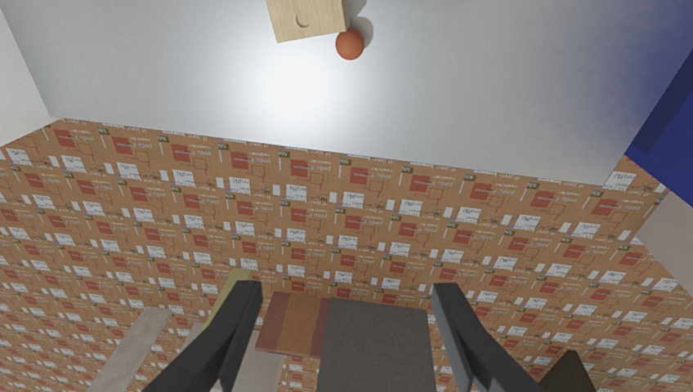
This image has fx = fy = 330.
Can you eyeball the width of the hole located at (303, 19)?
about 2 cm
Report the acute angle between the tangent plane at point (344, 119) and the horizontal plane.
about 0 deg
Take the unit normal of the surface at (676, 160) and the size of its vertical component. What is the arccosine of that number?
about 90 deg
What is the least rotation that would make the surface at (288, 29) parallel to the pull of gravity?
about 90 deg
